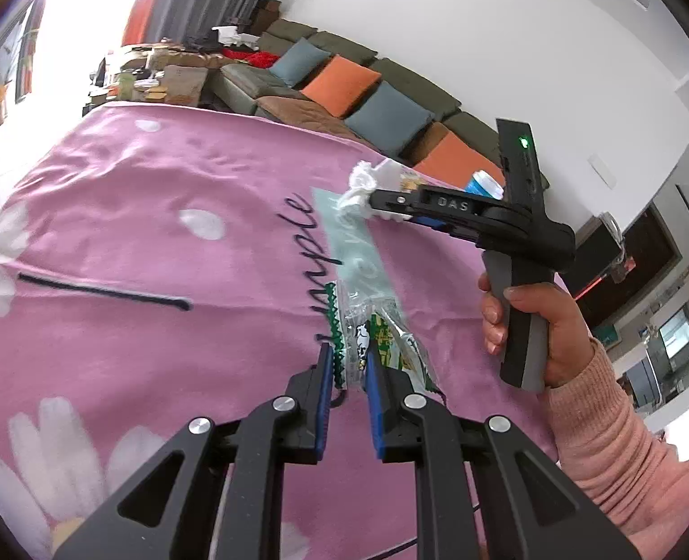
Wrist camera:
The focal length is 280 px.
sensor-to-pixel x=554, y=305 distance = 6.5 inches
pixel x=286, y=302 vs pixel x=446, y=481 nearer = pixel x=446, y=481
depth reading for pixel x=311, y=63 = 58.0 inches
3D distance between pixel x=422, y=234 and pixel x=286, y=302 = 7.2 inches
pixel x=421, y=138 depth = 52.6 inches
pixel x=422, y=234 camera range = 11.2 inches
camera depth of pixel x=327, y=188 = 10.1 inches
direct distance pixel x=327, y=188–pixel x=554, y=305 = 8.9 inches
